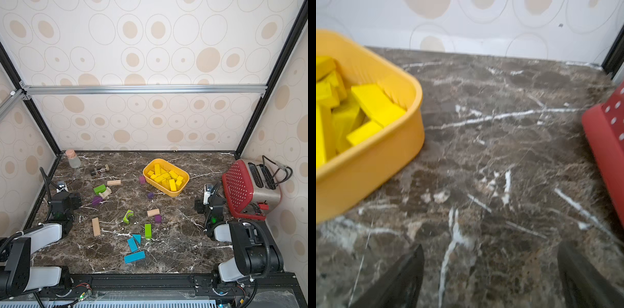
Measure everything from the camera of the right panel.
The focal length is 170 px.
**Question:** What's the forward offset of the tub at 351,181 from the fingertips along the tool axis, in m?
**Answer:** Around 0.051 m to go.

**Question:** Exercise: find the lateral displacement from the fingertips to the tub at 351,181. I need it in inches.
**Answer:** Should be 4.4 in left.

